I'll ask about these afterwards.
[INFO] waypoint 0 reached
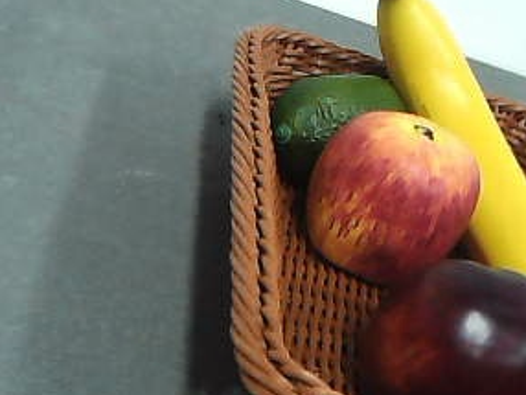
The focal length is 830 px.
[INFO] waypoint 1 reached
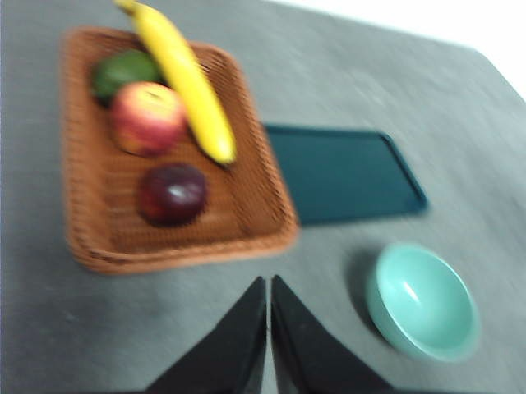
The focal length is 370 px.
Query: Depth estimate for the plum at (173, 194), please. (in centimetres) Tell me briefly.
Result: Maybe 32.1 cm.
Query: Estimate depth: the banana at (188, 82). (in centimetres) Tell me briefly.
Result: Close to 41.0 cm.
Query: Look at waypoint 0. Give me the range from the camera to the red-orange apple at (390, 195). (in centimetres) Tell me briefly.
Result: Approximately 33.6 cm.
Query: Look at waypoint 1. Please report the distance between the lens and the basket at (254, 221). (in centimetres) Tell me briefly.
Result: 39.0 cm.
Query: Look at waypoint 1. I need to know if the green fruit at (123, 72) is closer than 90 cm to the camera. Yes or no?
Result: yes
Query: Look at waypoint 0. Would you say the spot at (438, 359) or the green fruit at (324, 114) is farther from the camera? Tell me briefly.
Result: Looks like the green fruit at (324, 114).
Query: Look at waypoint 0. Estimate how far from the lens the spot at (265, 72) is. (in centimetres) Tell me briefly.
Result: Somewhere near 42.6 cm.
